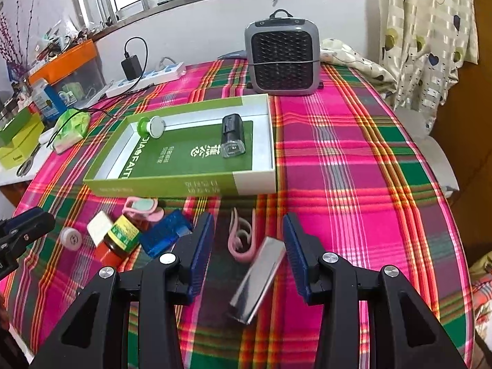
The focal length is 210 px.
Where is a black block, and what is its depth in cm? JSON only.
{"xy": [233, 135], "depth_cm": 24.4}
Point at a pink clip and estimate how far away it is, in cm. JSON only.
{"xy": [241, 235], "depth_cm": 16.8}
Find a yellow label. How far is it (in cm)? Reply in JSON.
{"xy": [119, 237], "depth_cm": 16.0}
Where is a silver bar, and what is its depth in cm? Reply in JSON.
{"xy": [258, 280], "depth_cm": 14.2}
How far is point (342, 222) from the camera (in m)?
0.172
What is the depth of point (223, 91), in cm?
37.4
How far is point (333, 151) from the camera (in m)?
0.232
